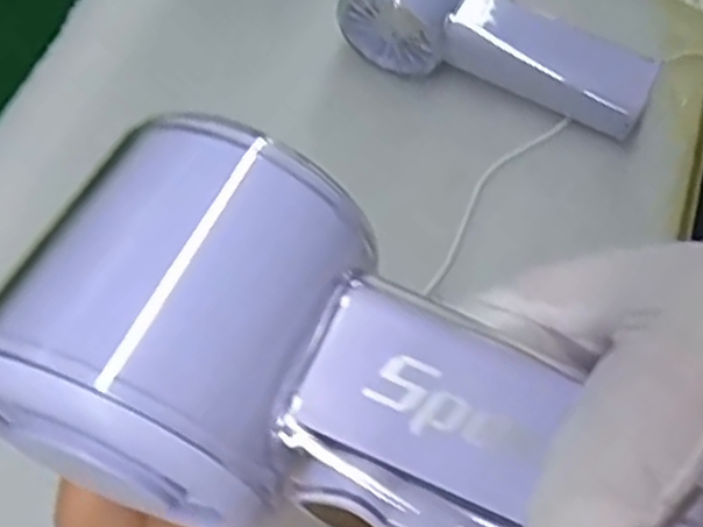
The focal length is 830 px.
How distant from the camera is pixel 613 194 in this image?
0.392 m

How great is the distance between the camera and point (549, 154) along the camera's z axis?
1.311ft

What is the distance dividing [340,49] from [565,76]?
11.4cm

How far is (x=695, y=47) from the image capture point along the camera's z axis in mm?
418

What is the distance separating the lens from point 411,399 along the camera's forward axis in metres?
0.143

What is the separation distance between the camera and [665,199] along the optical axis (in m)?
0.389

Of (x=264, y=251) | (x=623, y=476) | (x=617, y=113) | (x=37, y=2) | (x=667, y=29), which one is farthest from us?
(x=37, y=2)

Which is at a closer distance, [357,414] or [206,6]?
[357,414]

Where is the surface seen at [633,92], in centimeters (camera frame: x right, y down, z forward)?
(13.2, -8.0, 37.7)

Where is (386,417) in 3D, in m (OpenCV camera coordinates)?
(0.006, 0.026, 0.141)

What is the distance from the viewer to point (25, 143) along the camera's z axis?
41.1cm

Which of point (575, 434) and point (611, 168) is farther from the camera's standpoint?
point (611, 168)

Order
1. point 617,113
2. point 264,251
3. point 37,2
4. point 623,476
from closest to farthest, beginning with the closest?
1. point 623,476
2. point 264,251
3. point 617,113
4. point 37,2

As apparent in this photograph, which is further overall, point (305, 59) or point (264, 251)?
point (305, 59)

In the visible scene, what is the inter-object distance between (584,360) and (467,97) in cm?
27.1

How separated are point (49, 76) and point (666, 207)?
0.313 metres

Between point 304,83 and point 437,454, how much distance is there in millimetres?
318

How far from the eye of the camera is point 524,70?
39.7 centimetres

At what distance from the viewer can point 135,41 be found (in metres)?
0.443

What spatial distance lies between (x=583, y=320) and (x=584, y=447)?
0.119 feet

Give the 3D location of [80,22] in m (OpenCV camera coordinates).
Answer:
(-0.141, -0.127, 0.451)

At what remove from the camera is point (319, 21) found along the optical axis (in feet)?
1.416

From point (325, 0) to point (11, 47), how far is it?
0.184m
